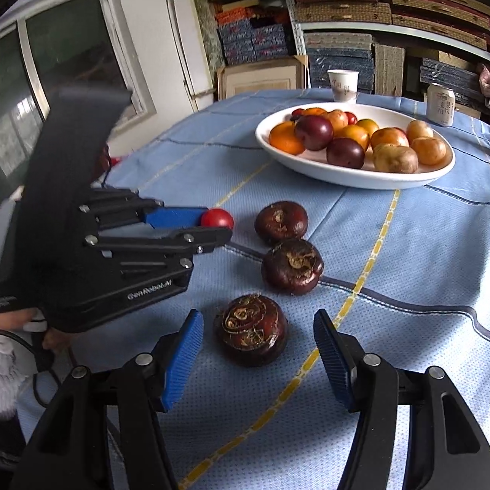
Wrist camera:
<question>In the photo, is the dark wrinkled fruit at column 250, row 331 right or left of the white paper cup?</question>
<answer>left</answer>
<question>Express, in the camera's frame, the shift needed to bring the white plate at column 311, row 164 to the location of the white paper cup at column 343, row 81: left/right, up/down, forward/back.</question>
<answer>right: 13.9 cm / up: 30.1 cm / forward: 19.8 cm</answer>
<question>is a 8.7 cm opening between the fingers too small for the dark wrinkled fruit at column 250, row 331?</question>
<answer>nope</answer>
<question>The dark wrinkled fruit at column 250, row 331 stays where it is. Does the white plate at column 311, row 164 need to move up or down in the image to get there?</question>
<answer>down</answer>
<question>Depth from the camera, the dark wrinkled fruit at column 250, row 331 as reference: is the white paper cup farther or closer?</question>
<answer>farther</answer>
